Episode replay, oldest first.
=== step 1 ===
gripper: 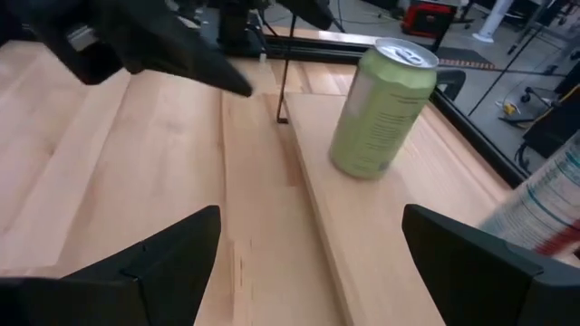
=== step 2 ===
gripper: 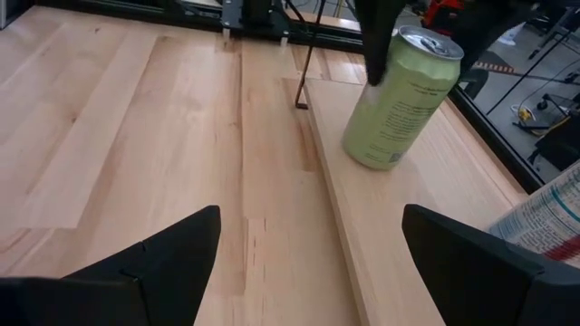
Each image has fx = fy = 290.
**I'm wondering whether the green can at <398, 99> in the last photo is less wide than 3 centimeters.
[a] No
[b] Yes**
a

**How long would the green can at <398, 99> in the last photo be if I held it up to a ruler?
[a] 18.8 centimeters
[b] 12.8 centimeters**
b

